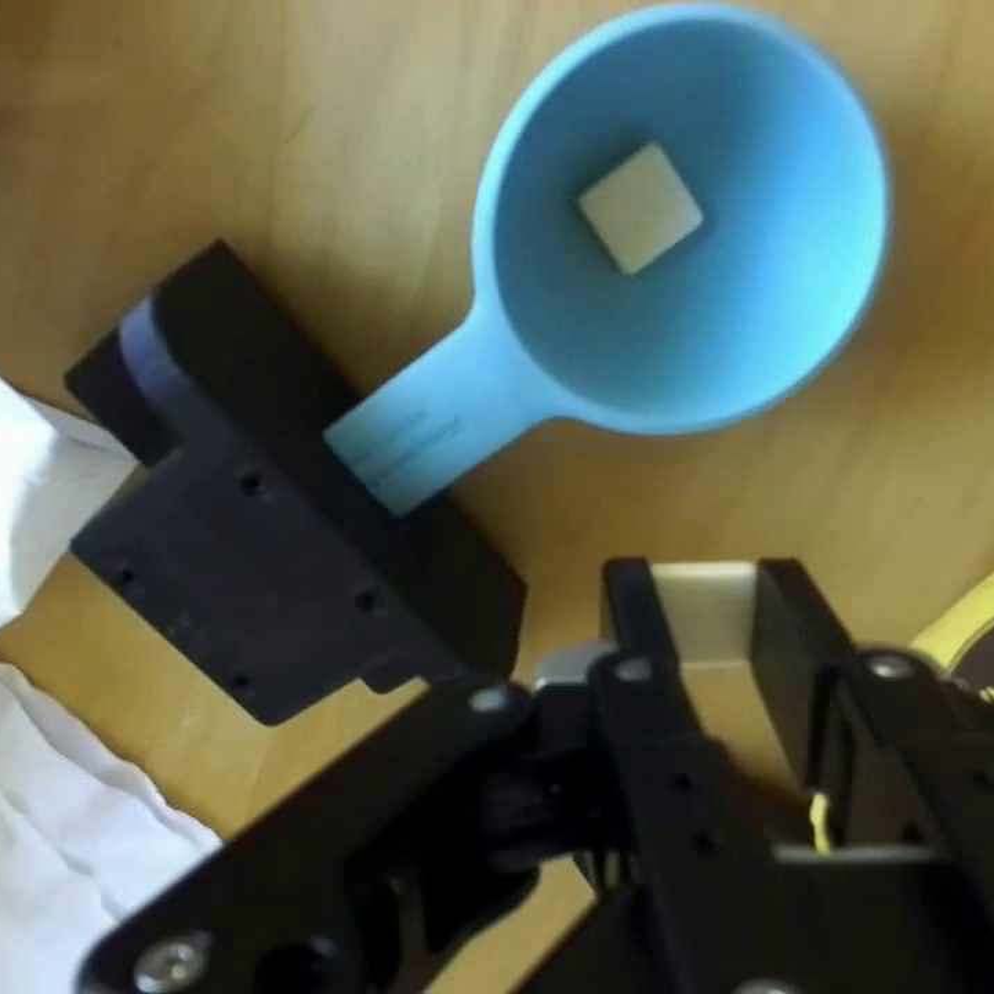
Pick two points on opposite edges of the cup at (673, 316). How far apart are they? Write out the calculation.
Actual size ≈ 6.5 cm
Edges: (476, 203), (796, 387)
Apparent size = sqrt((796 - 476)^2 + (387 - 203)^2) = 369 px
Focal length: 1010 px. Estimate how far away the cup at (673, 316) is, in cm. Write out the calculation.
Distance from the camera = focal length * actual size / apparent size = 1010 * 6.5 / 369 = 17.8 cm
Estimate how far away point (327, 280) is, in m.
0.21
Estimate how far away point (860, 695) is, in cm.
12.2
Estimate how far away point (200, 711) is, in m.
0.26
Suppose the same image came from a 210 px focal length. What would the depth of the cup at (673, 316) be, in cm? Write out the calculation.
Distance from the camera = focal length * actual size / apparent size = 210 * 6.5 / 369 = 3.7 cm
